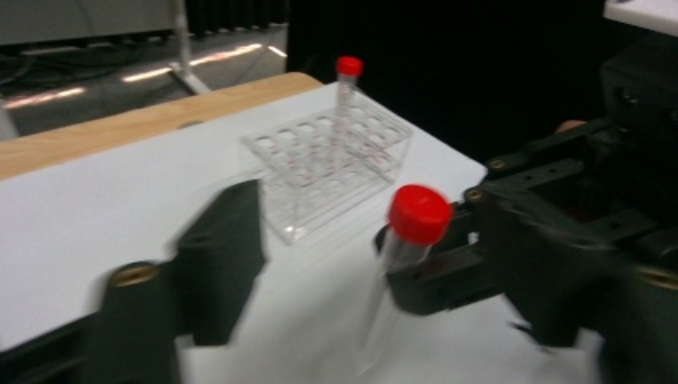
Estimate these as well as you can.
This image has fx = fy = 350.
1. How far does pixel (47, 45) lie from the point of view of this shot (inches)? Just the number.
66.5
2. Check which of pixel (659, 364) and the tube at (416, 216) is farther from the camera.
tube at (416, 216)
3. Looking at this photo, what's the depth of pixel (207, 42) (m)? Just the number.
2.129
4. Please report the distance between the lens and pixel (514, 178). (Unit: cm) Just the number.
15.4
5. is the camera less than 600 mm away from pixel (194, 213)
Yes
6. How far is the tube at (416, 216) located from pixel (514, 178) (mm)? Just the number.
68
